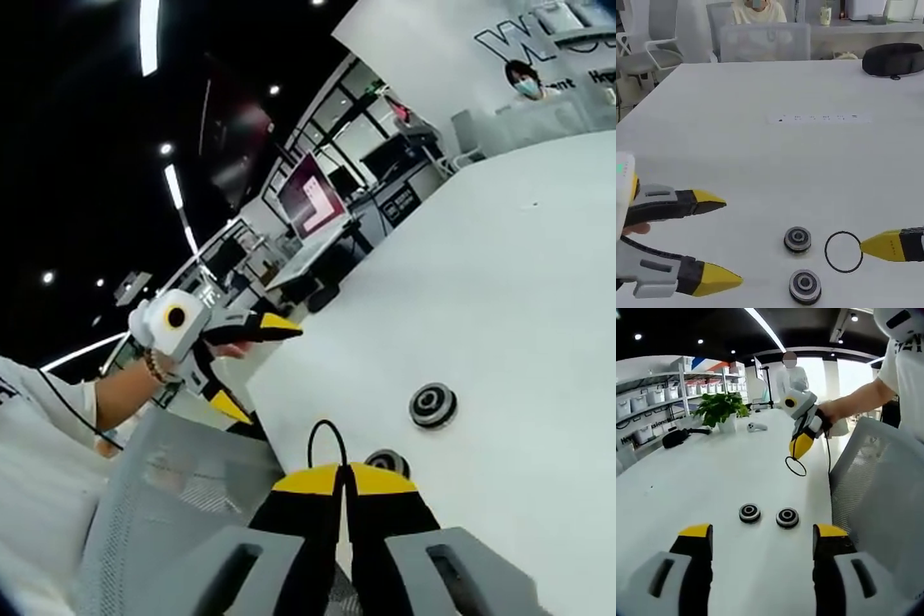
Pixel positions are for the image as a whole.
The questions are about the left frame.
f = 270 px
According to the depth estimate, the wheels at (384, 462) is 7.6 in from the camera.
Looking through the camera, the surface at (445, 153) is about 70.1 in away.
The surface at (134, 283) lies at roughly 147.8 in from the camera.
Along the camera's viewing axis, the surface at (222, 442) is 13.3 in out.
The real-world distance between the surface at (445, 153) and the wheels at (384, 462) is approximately 93.6 in.
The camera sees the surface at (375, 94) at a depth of 98.3 in.
